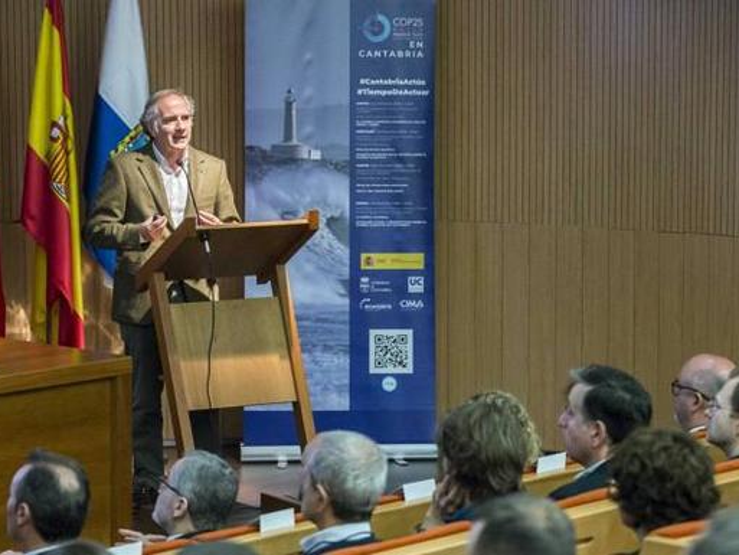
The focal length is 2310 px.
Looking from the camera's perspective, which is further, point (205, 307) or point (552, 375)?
point (552, 375)

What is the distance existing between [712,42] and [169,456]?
3.16m

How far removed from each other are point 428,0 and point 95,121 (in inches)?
63.1

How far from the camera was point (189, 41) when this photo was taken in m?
10.7

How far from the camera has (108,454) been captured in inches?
304

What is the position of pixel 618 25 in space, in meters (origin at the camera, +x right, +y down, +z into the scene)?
(1.17, -1.18, 10.86)

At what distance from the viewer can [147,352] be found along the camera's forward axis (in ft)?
28.8

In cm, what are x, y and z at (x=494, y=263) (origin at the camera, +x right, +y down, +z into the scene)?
(60, -7, 1104)

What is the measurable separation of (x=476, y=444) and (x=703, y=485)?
70 cm

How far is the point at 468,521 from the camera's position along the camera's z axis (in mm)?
4720

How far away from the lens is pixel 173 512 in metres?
5.66

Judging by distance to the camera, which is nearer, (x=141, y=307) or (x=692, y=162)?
(x=141, y=307)

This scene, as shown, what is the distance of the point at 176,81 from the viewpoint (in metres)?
10.7

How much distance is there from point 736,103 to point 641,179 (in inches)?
22.5

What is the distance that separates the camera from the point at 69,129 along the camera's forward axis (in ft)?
33.7

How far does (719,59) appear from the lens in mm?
10795

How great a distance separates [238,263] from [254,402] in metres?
0.49

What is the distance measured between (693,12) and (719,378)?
429 centimetres

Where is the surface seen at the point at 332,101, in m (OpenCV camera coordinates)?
(-0.17, -0.79, 10.40)

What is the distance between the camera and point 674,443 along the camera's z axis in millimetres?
4474

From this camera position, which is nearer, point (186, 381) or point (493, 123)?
point (186, 381)
